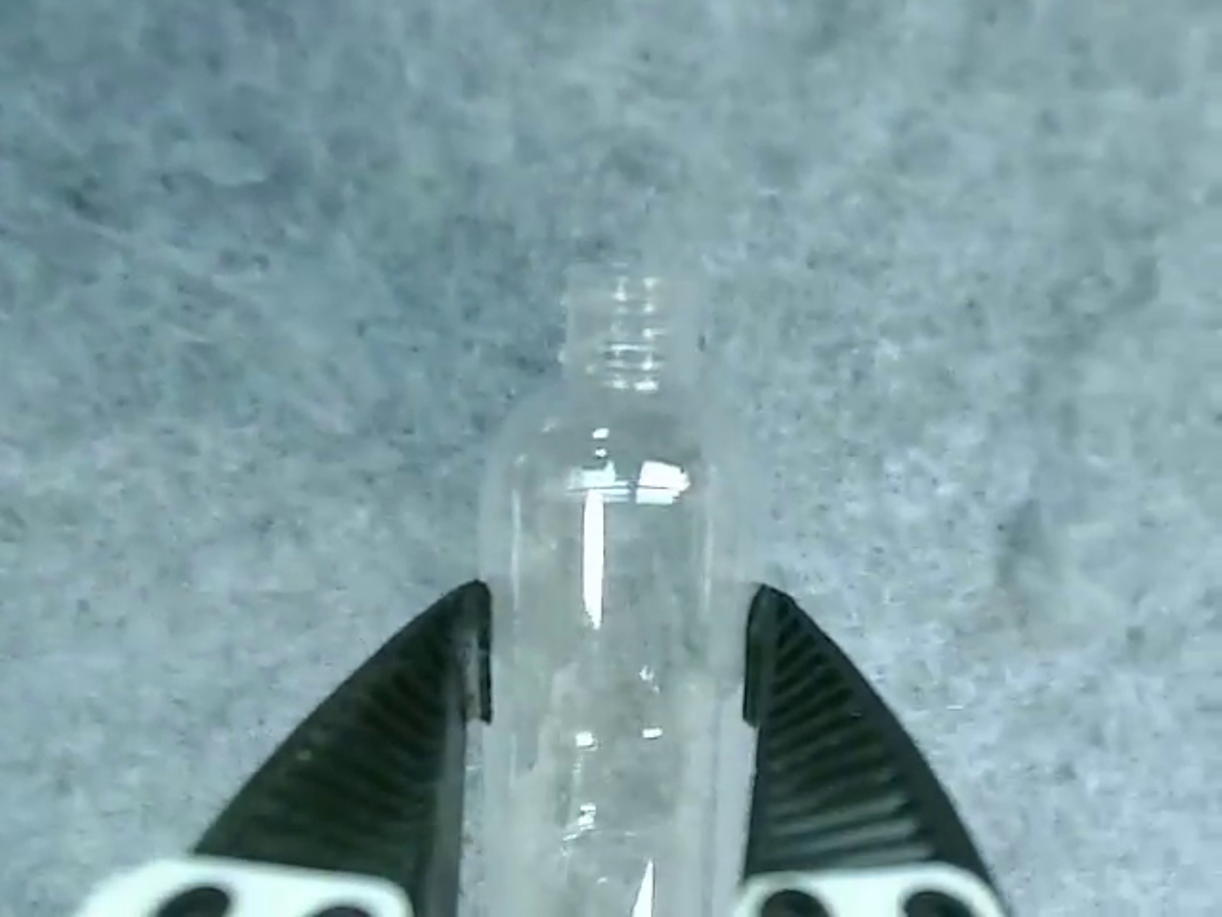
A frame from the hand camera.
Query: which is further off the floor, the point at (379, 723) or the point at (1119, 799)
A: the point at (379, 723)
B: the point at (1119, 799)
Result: A
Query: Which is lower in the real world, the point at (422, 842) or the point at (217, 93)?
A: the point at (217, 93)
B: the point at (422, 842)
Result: A
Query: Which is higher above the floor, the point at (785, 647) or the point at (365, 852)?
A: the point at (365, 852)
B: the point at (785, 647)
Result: A
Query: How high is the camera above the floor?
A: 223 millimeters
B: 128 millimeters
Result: B
